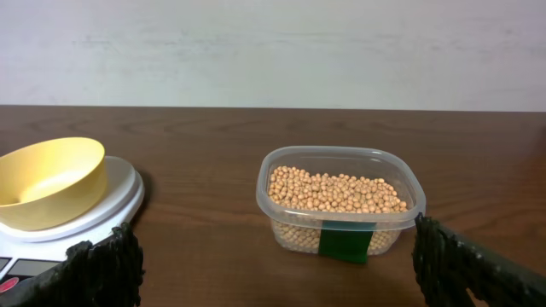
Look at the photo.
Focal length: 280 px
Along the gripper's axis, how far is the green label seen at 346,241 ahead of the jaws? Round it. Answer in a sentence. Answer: The remaining forward travel before the fingers are even with the green label seen at 346,241 is 0.13 metres.
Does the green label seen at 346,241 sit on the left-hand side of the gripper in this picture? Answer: no
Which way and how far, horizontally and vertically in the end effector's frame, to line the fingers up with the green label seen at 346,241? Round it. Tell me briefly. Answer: The gripper should go 0.07 metres right and 0.11 metres down.
